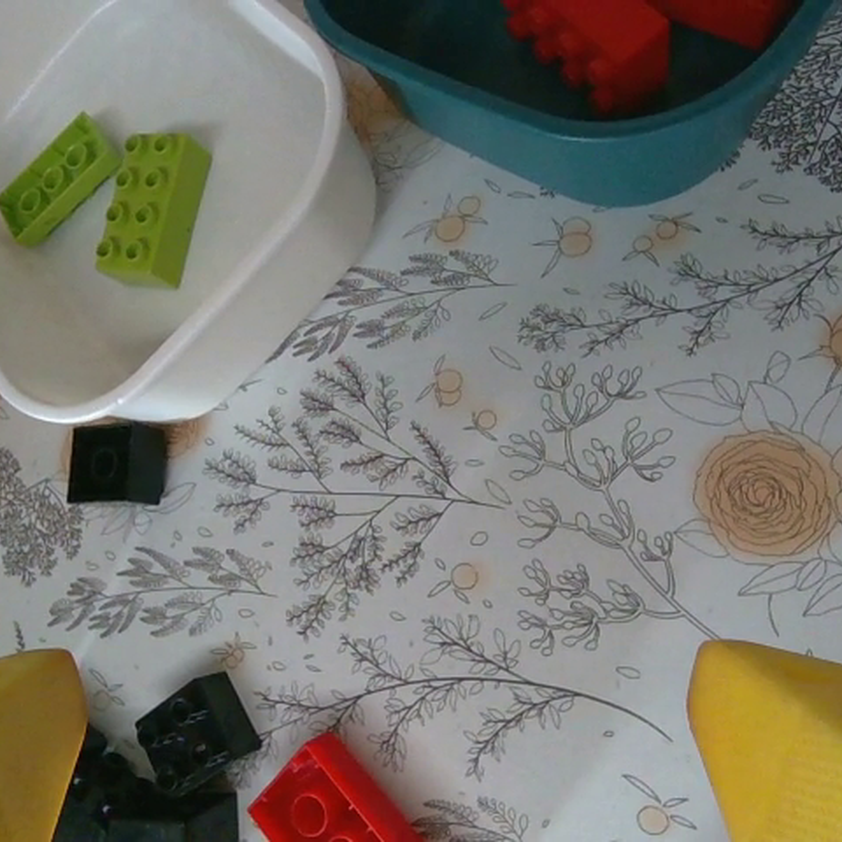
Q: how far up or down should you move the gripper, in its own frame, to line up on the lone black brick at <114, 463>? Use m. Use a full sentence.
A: For the arm to point straight at the lone black brick at <114, 463>, its up/down shift in the tool frame is 0.058 m down.
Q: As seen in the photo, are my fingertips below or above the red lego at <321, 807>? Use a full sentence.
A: The fingertips appear above the red lego at <321, 807> in the photo.
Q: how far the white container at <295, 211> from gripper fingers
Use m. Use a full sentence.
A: Measured from the fingertips, the white container at <295, 211> is 0.155 m away.
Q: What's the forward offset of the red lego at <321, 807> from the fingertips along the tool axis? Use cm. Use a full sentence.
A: Moving straight along its axis, the tool tip reaches the level of the red lego at <321, 807> after 7.6 cm.
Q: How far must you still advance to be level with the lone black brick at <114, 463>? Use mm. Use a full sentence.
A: The along-axis distance from the fingertips to the lone black brick at <114, 463> works out to 169 mm.
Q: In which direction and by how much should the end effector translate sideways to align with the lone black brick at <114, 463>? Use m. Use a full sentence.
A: Measured left/right from the fingertips, the lone black brick at <114, 463> sits 0.104 m to the left.
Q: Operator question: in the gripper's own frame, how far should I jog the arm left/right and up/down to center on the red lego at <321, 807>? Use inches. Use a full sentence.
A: Aligning the claw with the red lego at <321, 807> in the tool frame takes 0.7 in to the left and 5.3 in down.
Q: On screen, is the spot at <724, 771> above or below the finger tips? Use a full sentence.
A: In the image, the spot at <724, 771> is below the finger tips.
